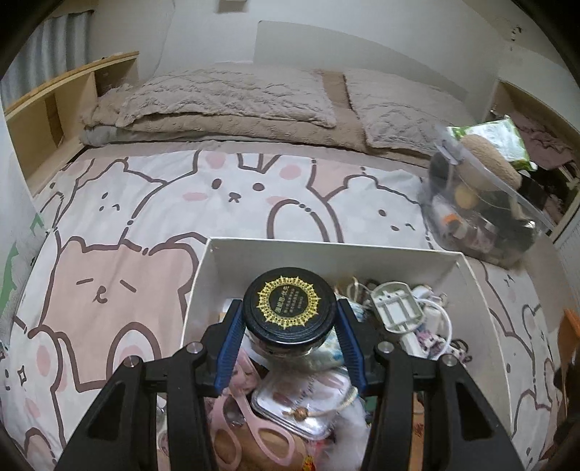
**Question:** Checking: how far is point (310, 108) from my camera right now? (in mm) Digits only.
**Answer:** 551

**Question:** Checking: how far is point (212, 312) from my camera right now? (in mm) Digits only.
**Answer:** 209

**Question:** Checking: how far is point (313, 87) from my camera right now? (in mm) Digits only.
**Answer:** 608

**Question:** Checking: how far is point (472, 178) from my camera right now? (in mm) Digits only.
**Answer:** 303

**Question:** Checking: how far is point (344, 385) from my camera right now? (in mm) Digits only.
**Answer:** 159

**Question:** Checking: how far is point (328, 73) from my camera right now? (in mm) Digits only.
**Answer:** 698

